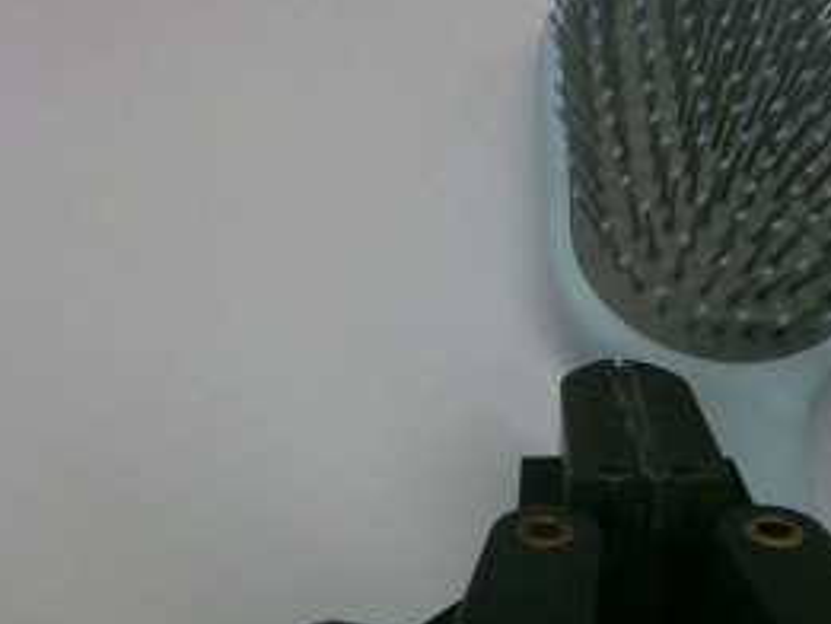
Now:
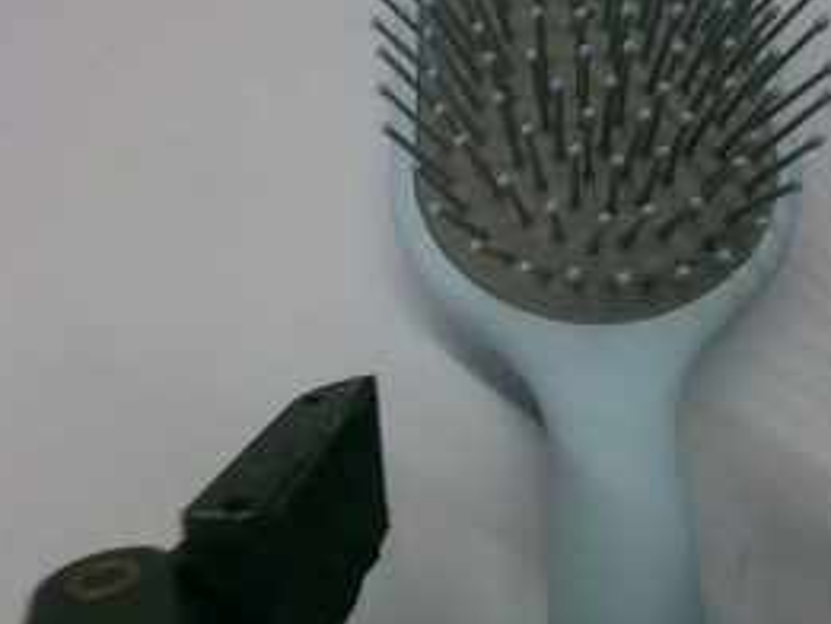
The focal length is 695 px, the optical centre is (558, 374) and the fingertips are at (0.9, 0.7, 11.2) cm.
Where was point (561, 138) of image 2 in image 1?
[695, 183]
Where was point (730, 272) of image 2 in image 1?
out of view
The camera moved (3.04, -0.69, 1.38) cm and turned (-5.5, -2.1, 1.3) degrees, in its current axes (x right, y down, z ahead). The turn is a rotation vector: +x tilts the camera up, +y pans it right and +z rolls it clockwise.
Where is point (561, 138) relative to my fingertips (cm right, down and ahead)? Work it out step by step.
In image 1: (695, 183)
Lens distortion: small
Corrected for the turn = (695, 183) rotated by (5.5, 2.1, -1.3) degrees = (721, 104)
Shift in x = 721 - 561 = 160 px
Pixels from centre = 721 - 558 = 163 px
Depth = (focal length * move right - pixels from centre * move ahead) / shift = (695 * 3.04 - 163 * 1.38) / 160 = (2112.8 - 224.94) / 160 = 1887.86 / 160 = 11.8 cm
Right of the camera = (x - centre x) * depth / focal length = (561 - 558) * 11.8 / 695 = 0.1 cm
Down from the camera = (y - centre y) * depth / focal length = (138 - 374) * 11.8 / 695 = -4.0 cm
From the fingertips = (right, down, depth) - fingertips = (0.1, -4.0, 11.8) - (0.9, 0.7, 11.2) = (-0.8, -4.7, 0.6) cm
If I closed now, would that point be between the fingertips? no
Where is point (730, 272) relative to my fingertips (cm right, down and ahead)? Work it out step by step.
In image 1: out of view, so can't triangulate
Depth: about 11.8 cm
Right of the camera = (x - centre x) * depth / focal length = (730 - 558) * 11.8 / 695 = 2.9 cm
Down from the camera = (y - centre y) * depth / focal length = (272 - 374) * 11.8 / 695 = -1.7 cm
From the fingertips = (right, down, depth) - fingertips = (2.9, -1.7, 11.8) - (0.9, 0.7, 11.2) = (2.0, -2.4, 0.6) cm
If I closed now, would that point be between the fingertips? no
